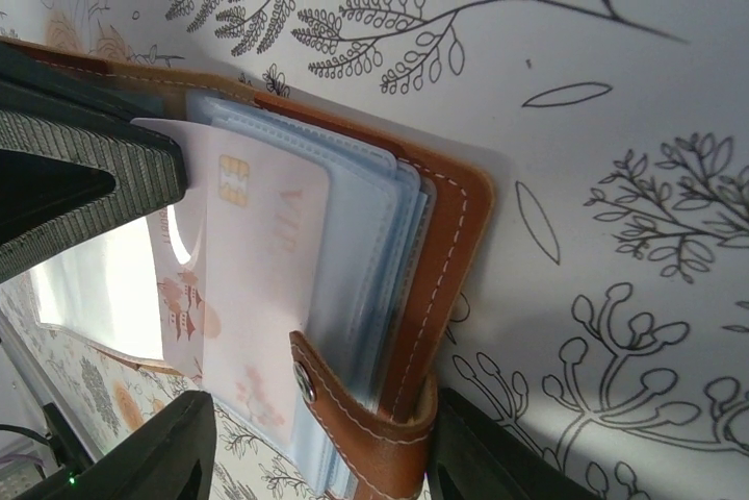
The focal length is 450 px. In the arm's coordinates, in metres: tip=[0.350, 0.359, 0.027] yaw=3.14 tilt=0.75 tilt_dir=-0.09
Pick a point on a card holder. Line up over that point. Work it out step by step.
Card holder: pixel (379, 438)
Where the gripper would land: (324, 412)
Error right in the picture: about 0.016 m
Error up in the picture: about 0.005 m (as if seen from straight overhead; perspective puts the point's pixel below the landing spot)
Picture right, in the arm's axes = (cos(yaw), sin(yaw)) = (cos(3.14), sin(3.14)) = (-1.000, 0.002)
Picture up, in the arm's axes = (-sin(yaw), cos(yaw)) = (-0.002, -1.000)
Move = error right * picture right + error up * picture up = 0.016 * (-1.000, 0.002) + 0.005 * (-0.002, -1.000) = (-0.016, -0.005) m
Target = tip + move = (0.350, 0.359) + (-0.016, -0.005) = (0.334, 0.354) m
Distance to move = sqrt((-0.016)^2 + (-0.005)^2) = 0.017 m
Lined up before moving (within 0.02 m)? 0.017 < 0.02, so yes
